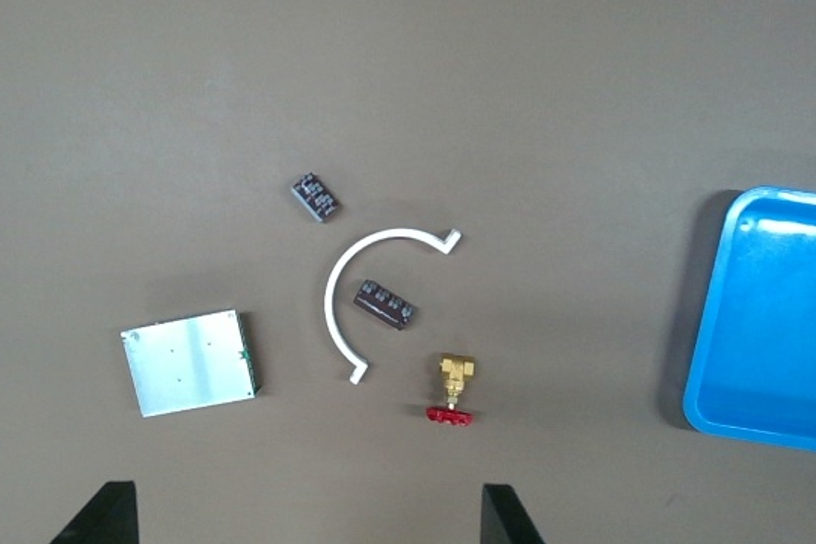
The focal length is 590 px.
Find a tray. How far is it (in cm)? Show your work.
Position in the image: (754, 386)
Edges: (753, 189), (753, 439)
Size in the image = 439 - 189 = 250 px
Real size ≈ 26.3 cm
Distance = focal length · real size / size in the image = 590 · 26.3 / 250 = 62.1 cm
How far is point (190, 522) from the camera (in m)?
0.69
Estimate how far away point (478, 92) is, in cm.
61.8
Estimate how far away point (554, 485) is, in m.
0.67
